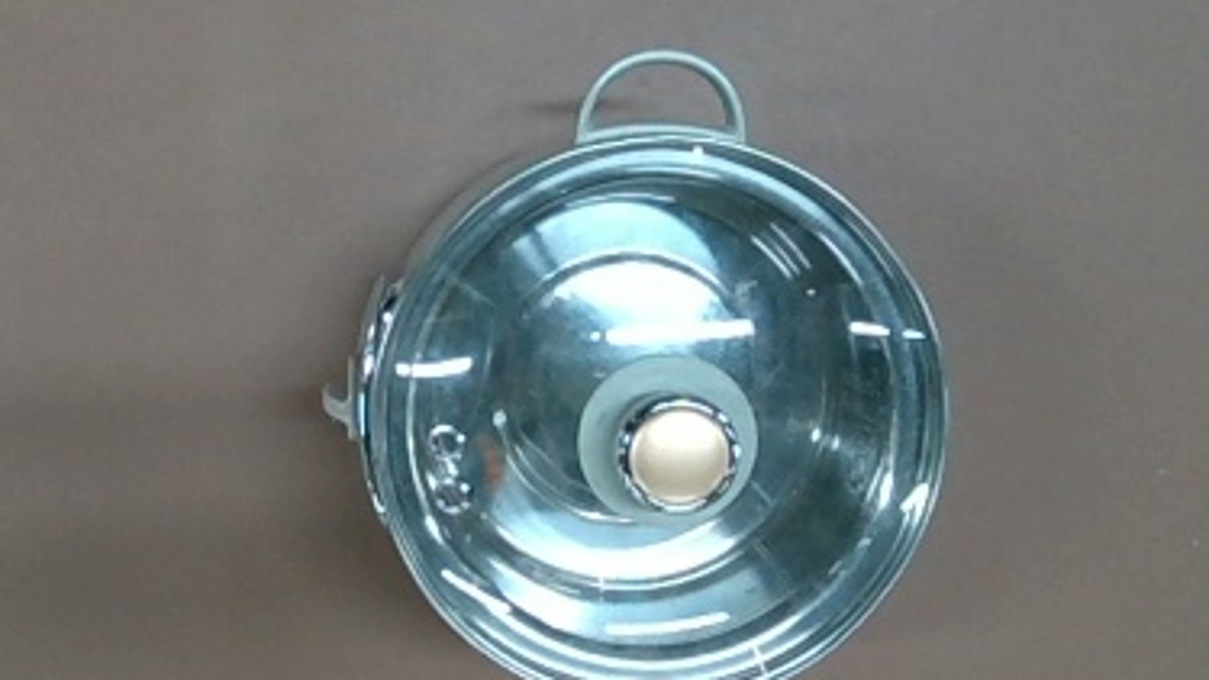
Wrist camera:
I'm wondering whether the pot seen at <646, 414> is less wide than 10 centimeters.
No
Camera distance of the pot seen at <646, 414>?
Approximately 47.2 centimeters
